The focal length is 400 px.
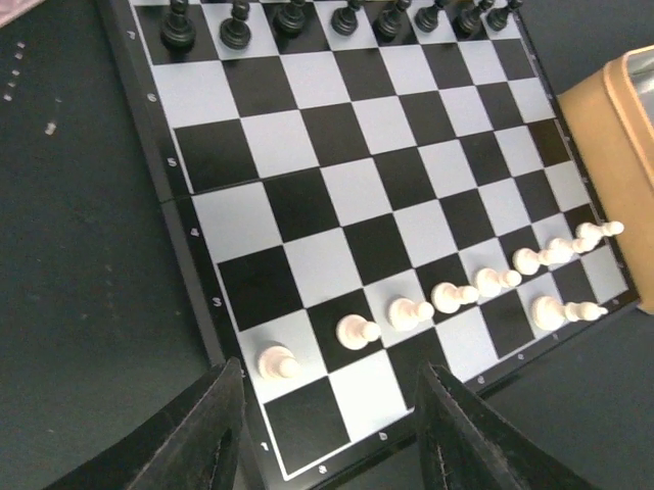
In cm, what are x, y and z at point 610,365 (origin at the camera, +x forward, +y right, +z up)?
(26.9, 19.2, -8.1)

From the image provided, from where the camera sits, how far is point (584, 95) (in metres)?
0.28

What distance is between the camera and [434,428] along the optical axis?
3.09 inches

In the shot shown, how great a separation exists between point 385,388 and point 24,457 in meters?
0.15

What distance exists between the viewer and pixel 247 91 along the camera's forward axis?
7.71 inches

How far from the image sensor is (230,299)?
17.2 cm

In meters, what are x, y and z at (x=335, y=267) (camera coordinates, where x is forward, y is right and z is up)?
(0.192, 0.003, -0.010)

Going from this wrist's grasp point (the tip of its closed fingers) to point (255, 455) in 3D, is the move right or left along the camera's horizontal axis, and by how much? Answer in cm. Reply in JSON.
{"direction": "left", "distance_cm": 3.0}

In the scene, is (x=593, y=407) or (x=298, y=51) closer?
(x=298, y=51)

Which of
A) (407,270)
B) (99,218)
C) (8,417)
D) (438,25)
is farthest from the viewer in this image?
(438,25)

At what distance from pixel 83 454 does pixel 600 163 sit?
341mm

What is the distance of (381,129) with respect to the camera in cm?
22.0

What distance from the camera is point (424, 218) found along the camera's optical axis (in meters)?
0.22

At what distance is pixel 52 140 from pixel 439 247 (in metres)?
0.19

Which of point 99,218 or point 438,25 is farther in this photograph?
point 438,25

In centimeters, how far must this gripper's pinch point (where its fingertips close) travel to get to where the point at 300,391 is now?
8.5

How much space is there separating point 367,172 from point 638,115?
0.19 meters

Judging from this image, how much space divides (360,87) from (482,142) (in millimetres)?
85

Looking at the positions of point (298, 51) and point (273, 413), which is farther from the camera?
point (298, 51)

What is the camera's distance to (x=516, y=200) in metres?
0.25

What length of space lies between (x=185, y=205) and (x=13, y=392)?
0.314 feet

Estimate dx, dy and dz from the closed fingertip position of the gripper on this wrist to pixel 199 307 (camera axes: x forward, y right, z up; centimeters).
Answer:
(7.2, -5.5, 0.8)

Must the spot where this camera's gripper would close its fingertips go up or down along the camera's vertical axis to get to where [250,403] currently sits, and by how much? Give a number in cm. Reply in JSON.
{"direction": "down", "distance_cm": 3.2}

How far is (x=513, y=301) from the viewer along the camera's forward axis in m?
0.23

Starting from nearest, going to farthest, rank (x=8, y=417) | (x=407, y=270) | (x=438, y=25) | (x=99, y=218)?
(x=8, y=417)
(x=99, y=218)
(x=407, y=270)
(x=438, y=25)

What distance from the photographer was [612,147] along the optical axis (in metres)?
0.27

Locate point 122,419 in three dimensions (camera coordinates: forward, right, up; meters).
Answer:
(0.161, -0.084, -0.070)
